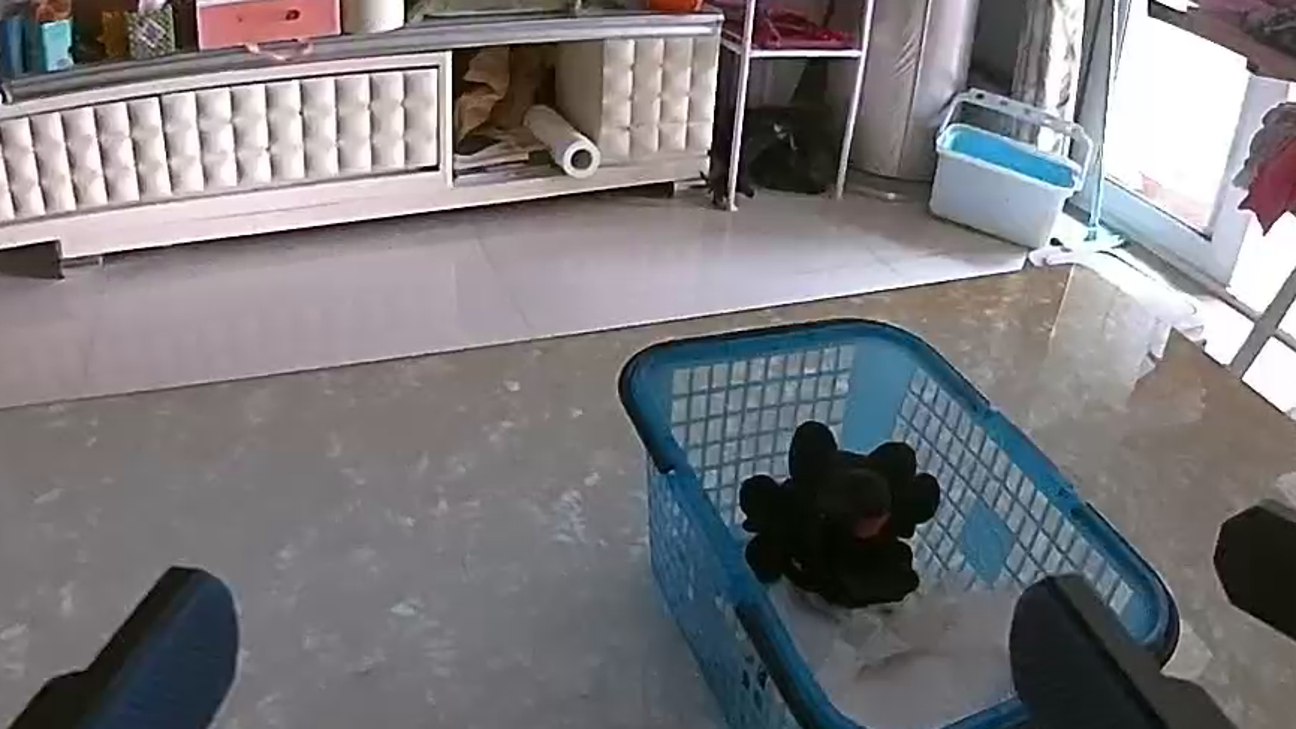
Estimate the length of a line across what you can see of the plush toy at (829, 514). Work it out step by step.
True size ~ 8.5 cm
Edge pixels: (740, 491), (914, 537)
Size in the image = sqrt((914 - 740)**2 + (537 - 491)**2) = 180 px
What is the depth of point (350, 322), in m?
1.48
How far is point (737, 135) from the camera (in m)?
1.89
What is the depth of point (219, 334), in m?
1.42
